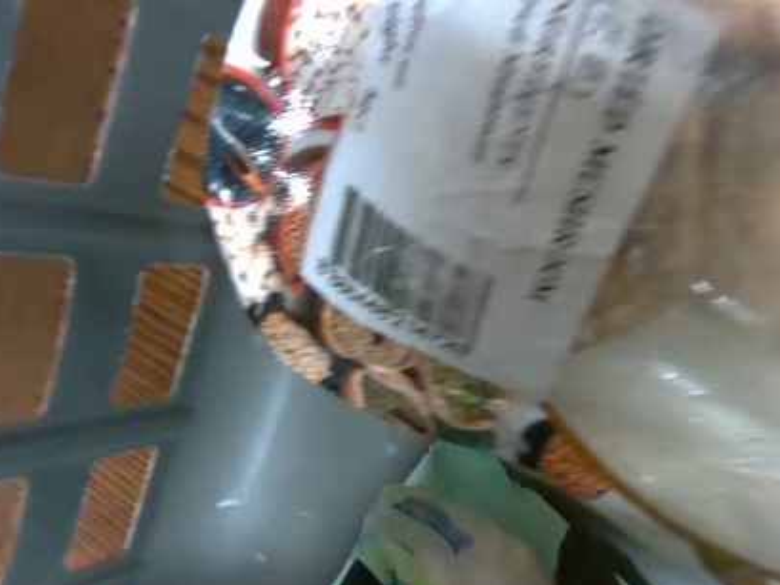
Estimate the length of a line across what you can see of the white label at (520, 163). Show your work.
True size: about 3.5 cm
Edge pixels: (361, 95), (632, 212)
Size in the image = sqrt((632 - 361)^2 + (212 - 95)^2) = 295 px
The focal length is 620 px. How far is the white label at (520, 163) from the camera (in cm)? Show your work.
Distance = focal length * true size / size in the image = 620 * 3.5 / 295 = 7.4 cm
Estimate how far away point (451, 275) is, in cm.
7.7
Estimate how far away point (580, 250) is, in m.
0.072
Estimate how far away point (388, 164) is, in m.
0.075
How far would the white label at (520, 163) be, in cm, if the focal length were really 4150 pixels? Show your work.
Distance = focal length * true size / size in the image = 4150 * 3.5 / 295 = 49.2 cm
